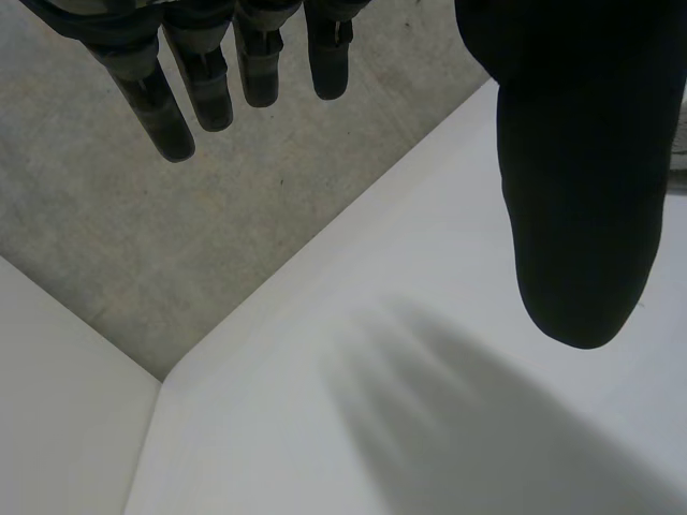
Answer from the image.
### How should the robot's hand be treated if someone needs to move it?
Gently, without forcing the fingers

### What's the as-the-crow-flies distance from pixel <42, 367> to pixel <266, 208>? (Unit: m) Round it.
0.35 m.

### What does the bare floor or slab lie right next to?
The speckled grey surface is next to the smooth white surfaces.

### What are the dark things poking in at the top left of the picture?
Fingers of a robotic hand

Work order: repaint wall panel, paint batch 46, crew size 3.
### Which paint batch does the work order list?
The work order lists paint batch 46.

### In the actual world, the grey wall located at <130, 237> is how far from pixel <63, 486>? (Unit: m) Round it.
0.34 m.

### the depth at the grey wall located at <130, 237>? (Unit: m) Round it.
0.62 m.

